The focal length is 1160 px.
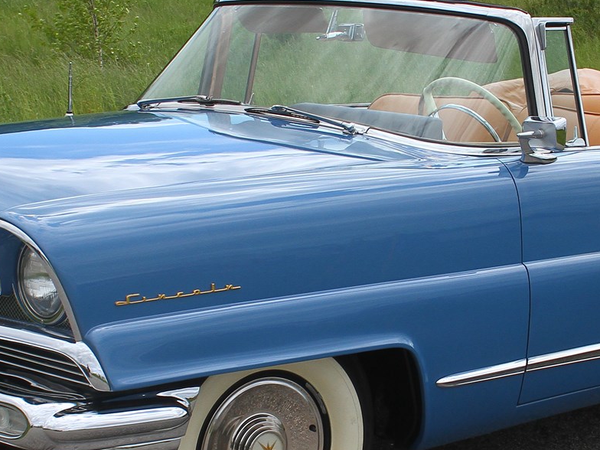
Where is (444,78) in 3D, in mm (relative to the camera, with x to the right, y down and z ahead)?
(434, -440, 3442)

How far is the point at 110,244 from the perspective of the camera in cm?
240

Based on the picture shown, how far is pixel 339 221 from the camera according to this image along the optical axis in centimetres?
273

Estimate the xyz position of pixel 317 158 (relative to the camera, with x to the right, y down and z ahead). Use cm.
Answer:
(5, -18, 312)

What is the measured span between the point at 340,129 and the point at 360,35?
0.33 meters

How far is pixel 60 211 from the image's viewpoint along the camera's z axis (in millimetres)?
2449

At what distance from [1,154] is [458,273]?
1.27 metres

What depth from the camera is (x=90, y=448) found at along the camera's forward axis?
2.37 metres

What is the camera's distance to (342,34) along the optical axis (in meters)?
3.64

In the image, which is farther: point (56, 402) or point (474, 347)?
point (474, 347)

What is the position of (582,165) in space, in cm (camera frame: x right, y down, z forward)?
(82, -17, 329)

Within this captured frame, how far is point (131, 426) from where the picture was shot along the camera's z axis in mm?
2383

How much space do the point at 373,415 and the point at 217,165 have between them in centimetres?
76

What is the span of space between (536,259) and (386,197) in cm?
53

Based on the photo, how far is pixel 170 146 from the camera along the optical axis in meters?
3.29

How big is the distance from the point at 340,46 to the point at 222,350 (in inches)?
55.9

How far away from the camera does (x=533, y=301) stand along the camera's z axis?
3.06 metres

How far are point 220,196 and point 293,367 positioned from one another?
445mm

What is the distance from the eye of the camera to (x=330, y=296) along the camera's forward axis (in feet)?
8.86
